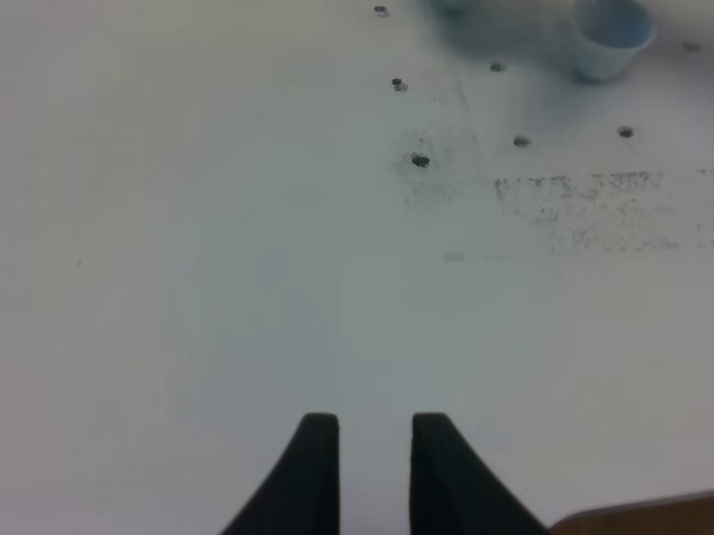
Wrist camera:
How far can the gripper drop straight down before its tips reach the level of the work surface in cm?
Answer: ~20.4 cm.
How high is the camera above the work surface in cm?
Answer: ~32.5 cm.
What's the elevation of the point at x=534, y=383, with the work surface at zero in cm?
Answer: ~0.0 cm.
